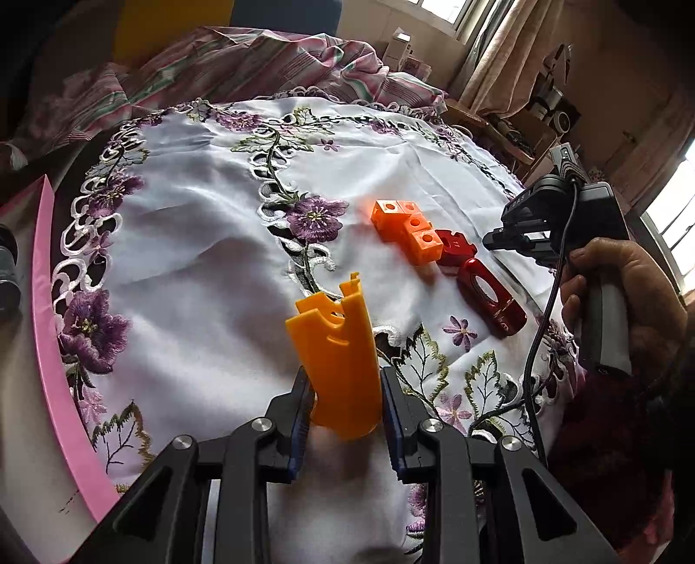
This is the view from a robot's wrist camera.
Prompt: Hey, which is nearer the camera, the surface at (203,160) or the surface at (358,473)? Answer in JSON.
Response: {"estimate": "surface at (358,473)"}

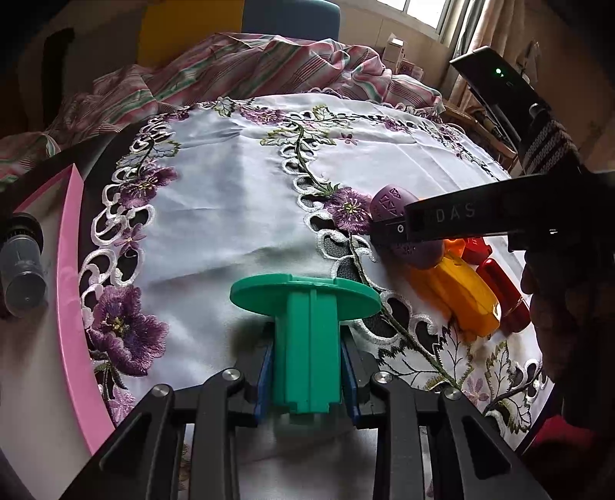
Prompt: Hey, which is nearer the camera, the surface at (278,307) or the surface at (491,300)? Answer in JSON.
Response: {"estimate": "surface at (278,307)"}

